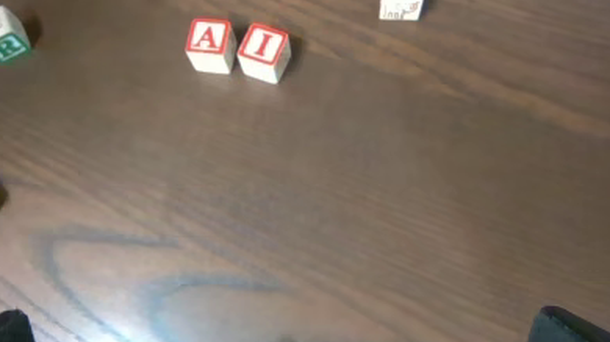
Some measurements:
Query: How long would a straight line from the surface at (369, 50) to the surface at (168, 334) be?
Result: 259mm.
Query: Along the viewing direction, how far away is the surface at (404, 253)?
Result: 354mm.
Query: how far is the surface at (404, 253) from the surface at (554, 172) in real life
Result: 120mm.
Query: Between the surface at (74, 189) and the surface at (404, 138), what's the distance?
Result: 254mm.
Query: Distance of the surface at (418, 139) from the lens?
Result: 376mm.
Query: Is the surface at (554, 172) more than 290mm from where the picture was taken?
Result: Yes.
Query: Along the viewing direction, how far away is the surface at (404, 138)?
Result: 378mm.
